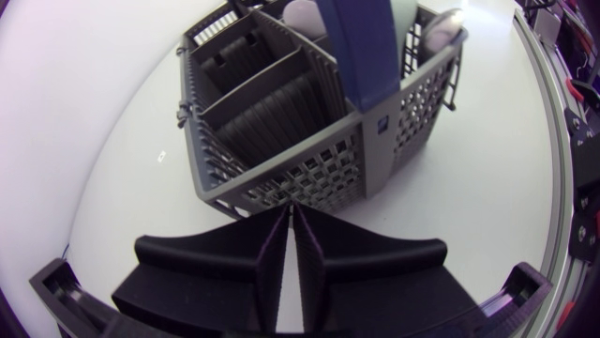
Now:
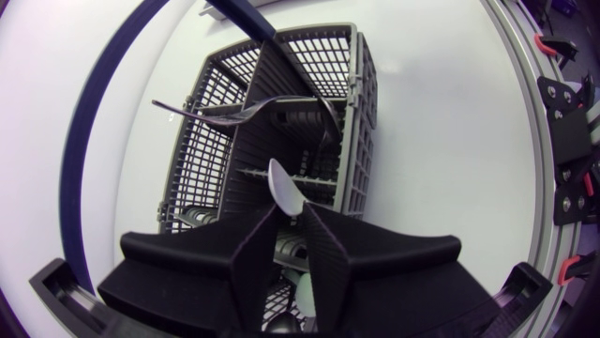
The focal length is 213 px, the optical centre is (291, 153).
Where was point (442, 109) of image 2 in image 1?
[471, 109]
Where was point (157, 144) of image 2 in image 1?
[178, 79]
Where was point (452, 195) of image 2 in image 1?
[470, 192]
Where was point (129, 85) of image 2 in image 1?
[172, 27]
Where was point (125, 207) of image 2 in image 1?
[119, 133]
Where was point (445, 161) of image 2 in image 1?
[469, 155]
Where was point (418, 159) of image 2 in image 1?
[441, 144]
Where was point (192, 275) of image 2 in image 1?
on the gripper
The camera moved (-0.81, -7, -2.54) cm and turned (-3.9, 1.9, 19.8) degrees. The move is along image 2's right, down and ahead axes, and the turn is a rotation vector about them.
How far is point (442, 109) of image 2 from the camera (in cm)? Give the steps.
Match in image 1: (471, 109)
Lens distortion: too large to triangulate
Depth by eye ≈ 18.6 cm
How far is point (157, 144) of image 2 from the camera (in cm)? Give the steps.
Match in image 1: (178, 79)
Lens distortion: too large to triangulate
Depth by eye ≈ 40.7 cm
